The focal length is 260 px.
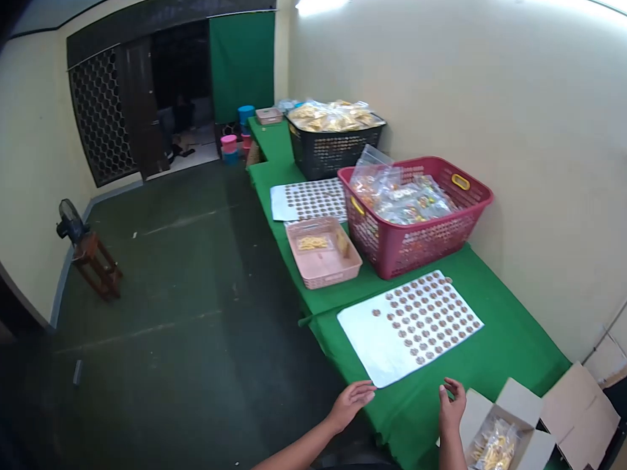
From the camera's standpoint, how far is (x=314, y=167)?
1.48 meters

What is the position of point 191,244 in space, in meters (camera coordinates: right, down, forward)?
(-1.099, 0.084, 2.152)

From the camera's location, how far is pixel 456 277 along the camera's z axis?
0.95 meters

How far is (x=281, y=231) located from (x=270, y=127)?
4.647 feet

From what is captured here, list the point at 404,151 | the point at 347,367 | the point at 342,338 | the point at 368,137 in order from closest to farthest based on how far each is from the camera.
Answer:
1. the point at 347,367
2. the point at 342,338
3. the point at 368,137
4. the point at 404,151

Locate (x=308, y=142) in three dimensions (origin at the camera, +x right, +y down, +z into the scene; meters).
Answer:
(-0.036, -0.501, 1.351)

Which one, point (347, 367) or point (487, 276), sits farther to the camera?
point (487, 276)

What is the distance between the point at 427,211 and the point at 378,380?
650mm

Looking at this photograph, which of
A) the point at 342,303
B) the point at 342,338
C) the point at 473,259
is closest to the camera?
the point at 342,338

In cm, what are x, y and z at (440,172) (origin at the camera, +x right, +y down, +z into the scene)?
(60.7, -30.6, 111.8)

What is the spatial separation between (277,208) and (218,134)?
248.8 centimetres

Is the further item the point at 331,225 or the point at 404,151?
the point at 404,151

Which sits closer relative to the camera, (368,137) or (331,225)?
(331,225)

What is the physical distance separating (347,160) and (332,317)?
96.9 centimetres

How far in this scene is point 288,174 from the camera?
5.264 ft

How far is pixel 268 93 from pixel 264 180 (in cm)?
215.0

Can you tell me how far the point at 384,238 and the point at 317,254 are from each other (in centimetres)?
34.0

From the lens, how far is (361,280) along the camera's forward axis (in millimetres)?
963

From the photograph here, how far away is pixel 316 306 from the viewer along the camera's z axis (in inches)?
34.19

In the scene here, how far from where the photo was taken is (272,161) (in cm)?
173.0

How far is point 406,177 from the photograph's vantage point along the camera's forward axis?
3.685 ft

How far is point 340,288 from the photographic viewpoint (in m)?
0.94

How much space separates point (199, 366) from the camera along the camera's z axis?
1.48 m
